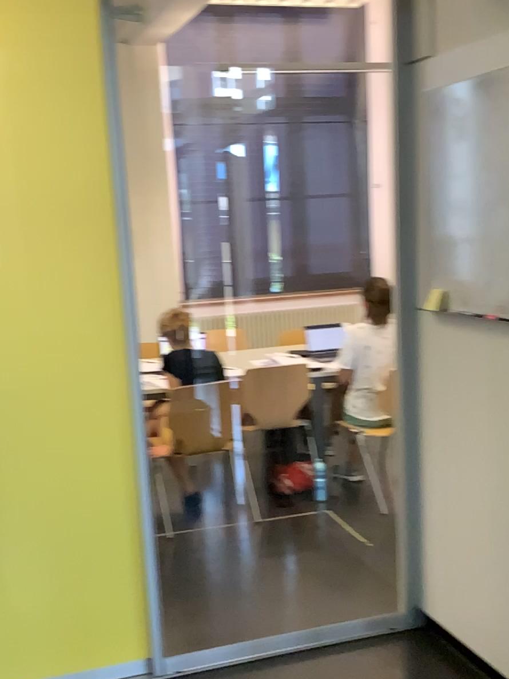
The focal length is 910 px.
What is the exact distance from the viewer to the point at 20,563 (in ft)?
10.4

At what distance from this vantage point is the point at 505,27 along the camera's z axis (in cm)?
272

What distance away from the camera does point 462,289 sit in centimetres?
303

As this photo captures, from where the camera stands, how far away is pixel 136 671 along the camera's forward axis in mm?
3256

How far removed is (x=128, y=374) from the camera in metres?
3.21

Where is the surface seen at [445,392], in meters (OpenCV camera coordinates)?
(0.69, 0.19, 3.25)

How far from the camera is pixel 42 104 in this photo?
3014mm

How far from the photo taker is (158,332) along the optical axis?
15.6ft

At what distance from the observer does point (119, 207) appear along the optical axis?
310 centimetres

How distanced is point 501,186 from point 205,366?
2.35m

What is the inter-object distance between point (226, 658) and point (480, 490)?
113 centimetres

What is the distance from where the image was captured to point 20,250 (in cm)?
305

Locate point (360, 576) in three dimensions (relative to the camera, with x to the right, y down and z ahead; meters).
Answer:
(0.49, 1.09, 4.13)

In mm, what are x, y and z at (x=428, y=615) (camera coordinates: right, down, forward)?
(684, 1081, 3510)
